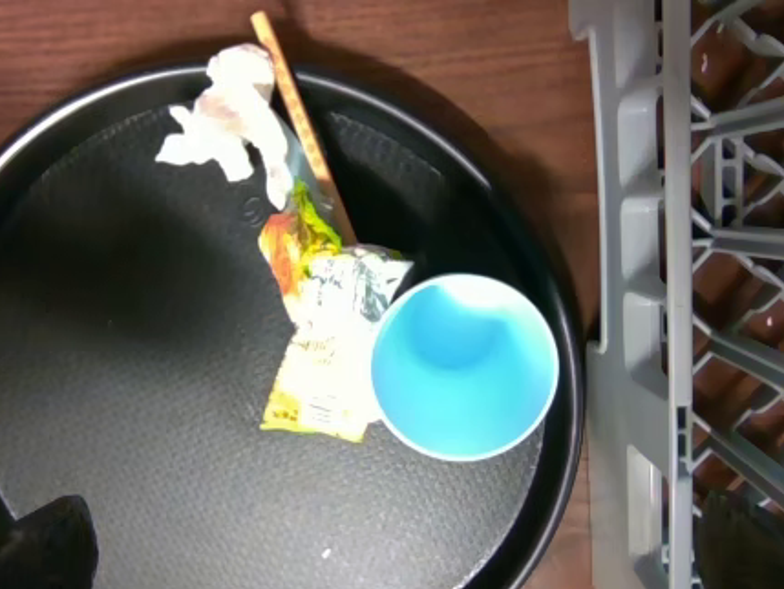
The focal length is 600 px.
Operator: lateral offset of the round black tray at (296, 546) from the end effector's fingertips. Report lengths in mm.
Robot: Left 59 millimeters.
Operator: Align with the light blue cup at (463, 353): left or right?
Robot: Right.
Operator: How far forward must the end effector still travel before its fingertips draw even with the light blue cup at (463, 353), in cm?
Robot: 20.5 centimeters.
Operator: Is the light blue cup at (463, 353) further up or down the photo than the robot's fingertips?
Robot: Up.
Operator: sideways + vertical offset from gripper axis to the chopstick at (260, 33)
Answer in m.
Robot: Left 0.062 meters, up 0.081 meters.
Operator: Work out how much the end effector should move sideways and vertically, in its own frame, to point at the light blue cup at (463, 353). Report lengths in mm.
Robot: Right 34 millimeters, down 71 millimeters.
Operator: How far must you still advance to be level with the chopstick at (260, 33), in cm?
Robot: 22.5 centimeters.
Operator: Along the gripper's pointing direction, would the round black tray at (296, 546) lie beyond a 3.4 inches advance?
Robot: Yes.
